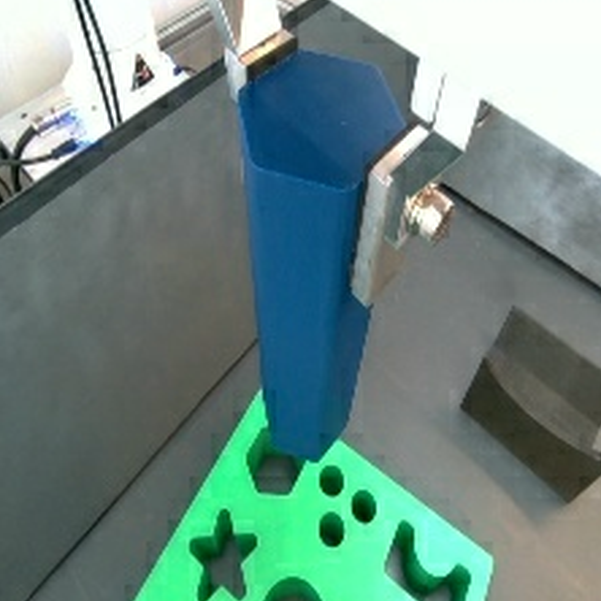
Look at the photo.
(1) Which one is closer up, the spot at pixel (442, 353) or the green board at (231, 477)?
Solution: the green board at (231, 477)
(2) how far apart the green board at (231, 477) and the spot at pixel (31, 534)
Measure in centimetres.
Solution: I'd say 18.3 centimetres.
(3) Estimate how far from the lens the spot at pixel (66, 318) is. Measure in centimetres.
Solution: Approximately 38.2 centimetres.
